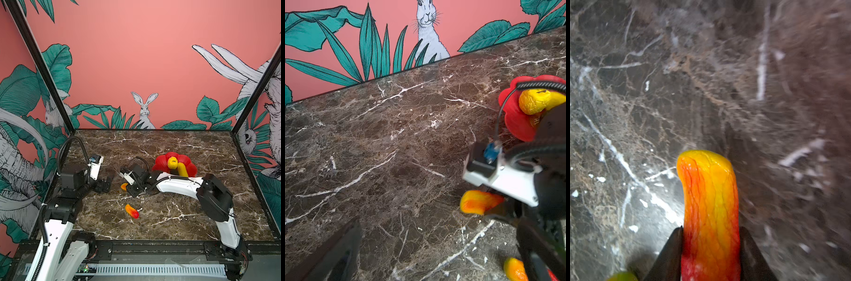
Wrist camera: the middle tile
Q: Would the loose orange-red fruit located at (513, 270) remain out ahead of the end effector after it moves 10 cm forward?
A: Nope.
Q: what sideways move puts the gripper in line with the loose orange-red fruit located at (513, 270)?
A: Right 11.8 cm.
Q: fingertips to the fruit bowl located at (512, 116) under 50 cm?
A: Yep.
